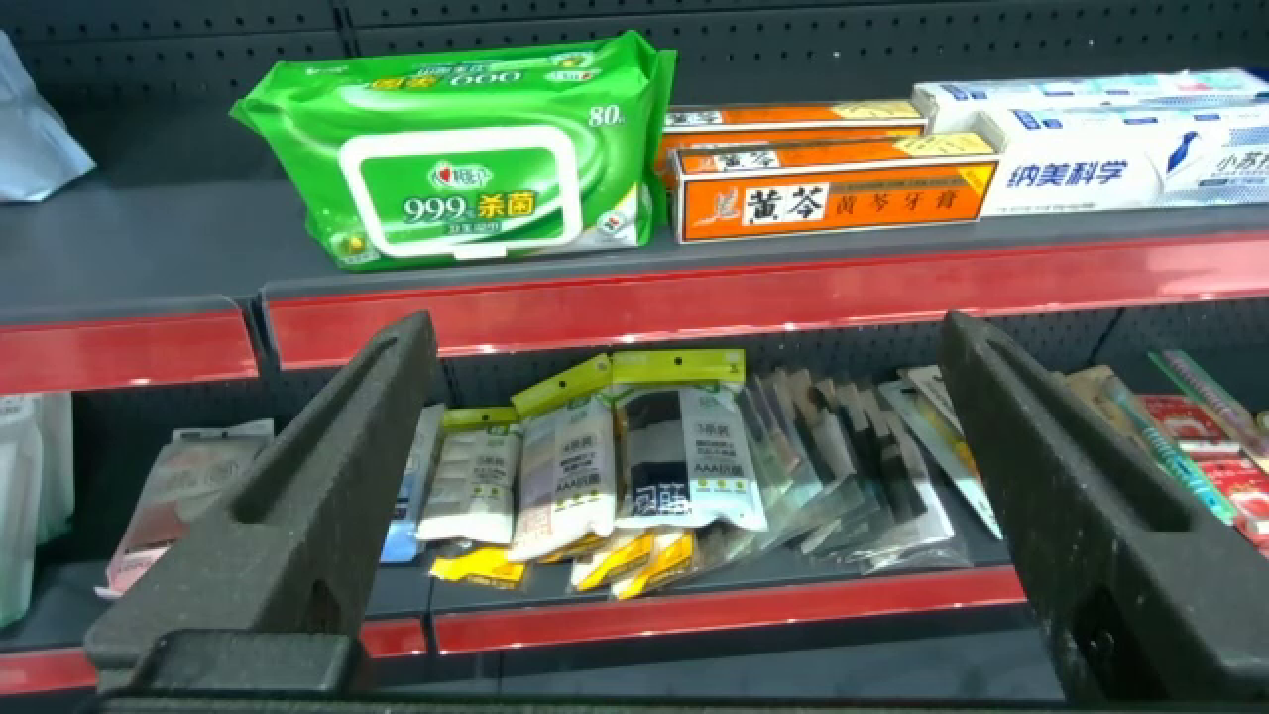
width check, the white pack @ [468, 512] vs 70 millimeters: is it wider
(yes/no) Yes
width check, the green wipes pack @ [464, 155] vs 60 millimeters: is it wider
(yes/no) Yes
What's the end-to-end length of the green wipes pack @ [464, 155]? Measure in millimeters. 197 millimeters
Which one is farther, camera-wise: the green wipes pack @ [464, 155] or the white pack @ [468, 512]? The white pack
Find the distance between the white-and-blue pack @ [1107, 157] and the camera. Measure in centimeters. 41.0 centimeters
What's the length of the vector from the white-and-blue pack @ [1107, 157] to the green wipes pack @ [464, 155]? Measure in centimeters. 39.7 centimeters
